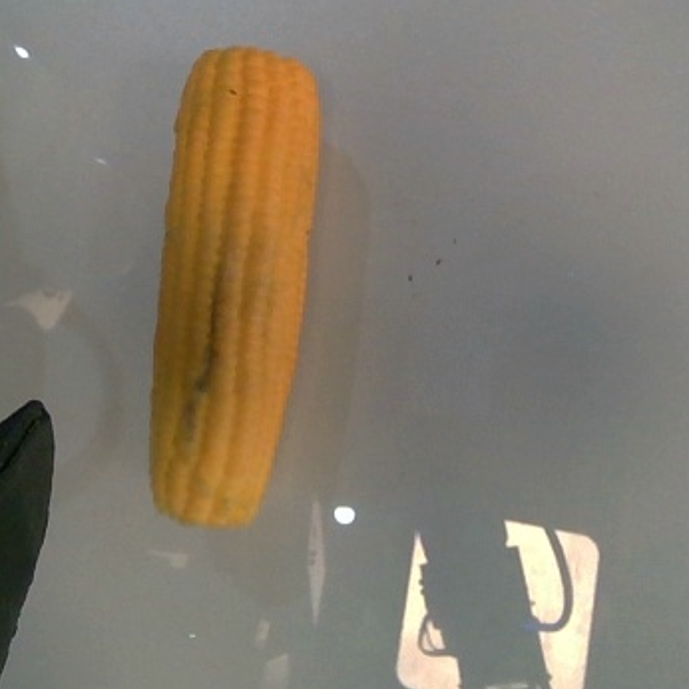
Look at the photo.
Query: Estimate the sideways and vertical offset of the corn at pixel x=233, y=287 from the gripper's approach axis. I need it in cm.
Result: 3.3 cm left; 6.0 cm down
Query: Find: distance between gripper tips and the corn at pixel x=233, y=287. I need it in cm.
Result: 14.8 cm
